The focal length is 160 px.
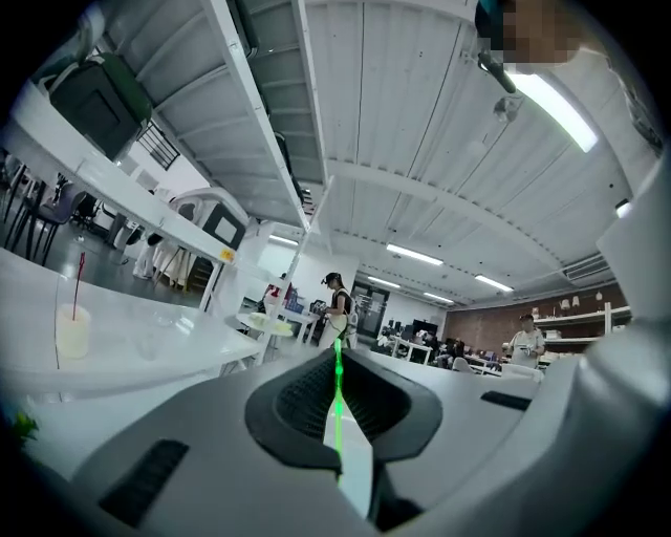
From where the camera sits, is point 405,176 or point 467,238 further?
point 467,238

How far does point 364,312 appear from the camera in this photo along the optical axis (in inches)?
201.55

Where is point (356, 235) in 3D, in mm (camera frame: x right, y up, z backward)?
(541, 871, -4034)

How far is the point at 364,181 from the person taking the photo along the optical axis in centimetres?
233.7

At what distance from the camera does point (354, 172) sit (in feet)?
6.705

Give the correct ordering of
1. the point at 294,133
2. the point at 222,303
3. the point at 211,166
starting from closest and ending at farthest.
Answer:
the point at 211,166
the point at 294,133
the point at 222,303

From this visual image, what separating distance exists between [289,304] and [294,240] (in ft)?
10.610

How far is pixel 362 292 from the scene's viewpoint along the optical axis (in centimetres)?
527.0

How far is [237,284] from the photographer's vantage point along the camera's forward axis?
114.1 cm

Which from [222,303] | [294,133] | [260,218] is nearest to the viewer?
[294,133]

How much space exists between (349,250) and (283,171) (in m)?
4.374

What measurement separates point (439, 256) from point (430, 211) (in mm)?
1649

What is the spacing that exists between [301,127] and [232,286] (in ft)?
4.010

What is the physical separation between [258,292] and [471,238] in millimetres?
5604

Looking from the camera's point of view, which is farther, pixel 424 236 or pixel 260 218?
pixel 424 236

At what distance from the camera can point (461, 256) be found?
122.04 inches

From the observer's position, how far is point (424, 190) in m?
1.909

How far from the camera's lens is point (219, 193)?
0.518m

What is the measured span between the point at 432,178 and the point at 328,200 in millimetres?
1945

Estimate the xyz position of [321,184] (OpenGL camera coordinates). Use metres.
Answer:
(-0.123, 0.704, -1.215)

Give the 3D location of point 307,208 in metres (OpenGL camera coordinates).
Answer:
(-0.818, 1.751, -4.344)

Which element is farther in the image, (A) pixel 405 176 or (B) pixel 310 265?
(B) pixel 310 265

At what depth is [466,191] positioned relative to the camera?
1725 mm
